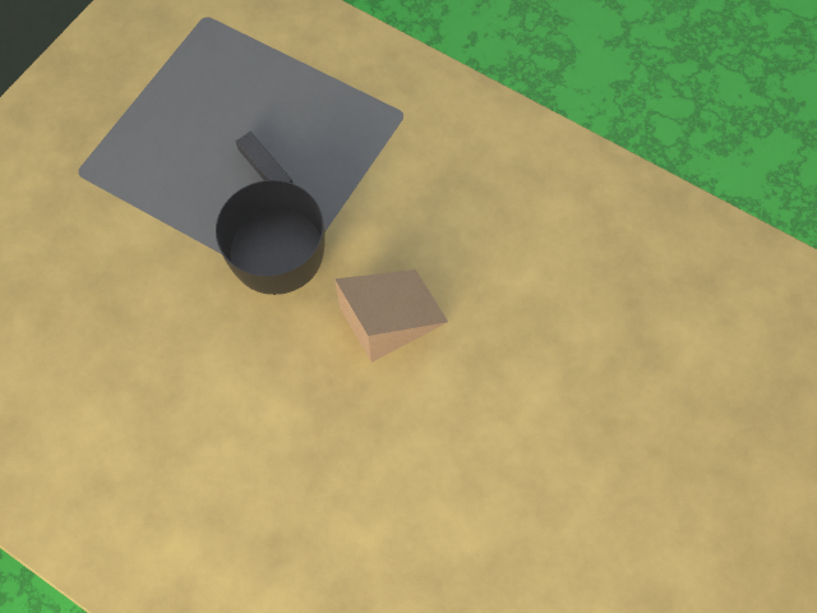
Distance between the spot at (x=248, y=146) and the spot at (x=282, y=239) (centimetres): 11.1
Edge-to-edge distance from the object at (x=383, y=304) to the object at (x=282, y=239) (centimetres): 3.9
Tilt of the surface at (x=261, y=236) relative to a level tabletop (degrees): 0
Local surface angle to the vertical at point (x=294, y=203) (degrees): 7
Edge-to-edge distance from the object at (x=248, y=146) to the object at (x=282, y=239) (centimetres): 1.2
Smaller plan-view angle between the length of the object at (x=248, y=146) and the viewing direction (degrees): 37
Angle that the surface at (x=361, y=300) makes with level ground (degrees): 39
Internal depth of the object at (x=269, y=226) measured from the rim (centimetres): 5.3
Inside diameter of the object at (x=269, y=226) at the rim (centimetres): 10.4
